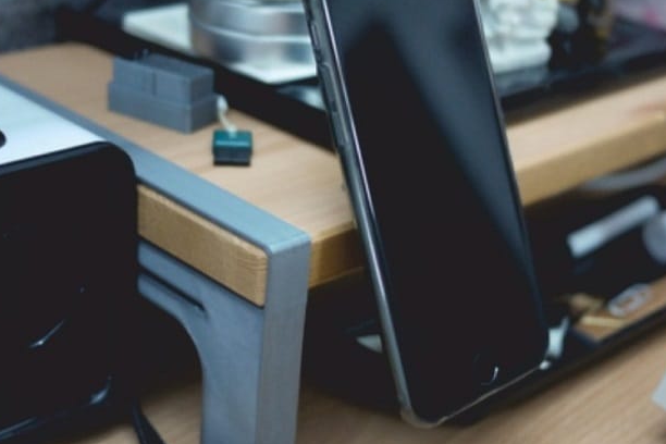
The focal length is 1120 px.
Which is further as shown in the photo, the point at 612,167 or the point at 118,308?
the point at 612,167

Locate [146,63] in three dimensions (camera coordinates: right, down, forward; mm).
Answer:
(-90, -77, 540)

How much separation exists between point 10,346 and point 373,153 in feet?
0.53

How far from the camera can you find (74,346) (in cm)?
46

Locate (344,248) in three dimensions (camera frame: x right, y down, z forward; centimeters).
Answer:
(0, 1, 45)

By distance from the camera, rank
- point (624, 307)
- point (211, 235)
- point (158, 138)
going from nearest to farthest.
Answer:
point (211, 235), point (158, 138), point (624, 307)

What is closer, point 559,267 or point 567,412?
point 567,412

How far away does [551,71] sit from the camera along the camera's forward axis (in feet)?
1.96

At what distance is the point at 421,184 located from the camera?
17.7 inches

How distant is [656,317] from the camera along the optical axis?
61 cm

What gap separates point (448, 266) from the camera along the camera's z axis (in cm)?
45

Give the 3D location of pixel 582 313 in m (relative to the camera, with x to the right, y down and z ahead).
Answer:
(0.14, 0.05, 0.61)

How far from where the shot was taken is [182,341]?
586mm

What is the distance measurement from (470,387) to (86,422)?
17 centimetres

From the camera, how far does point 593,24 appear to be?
2.10 ft

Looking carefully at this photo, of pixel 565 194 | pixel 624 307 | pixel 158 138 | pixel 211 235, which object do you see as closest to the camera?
pixel 211 235

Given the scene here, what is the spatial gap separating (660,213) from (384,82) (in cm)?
32

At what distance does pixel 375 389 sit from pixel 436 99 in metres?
0.15

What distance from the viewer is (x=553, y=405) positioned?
550 mm

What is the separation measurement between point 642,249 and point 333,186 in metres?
0.28

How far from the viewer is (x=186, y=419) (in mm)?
529

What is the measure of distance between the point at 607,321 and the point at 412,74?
0.72 ft
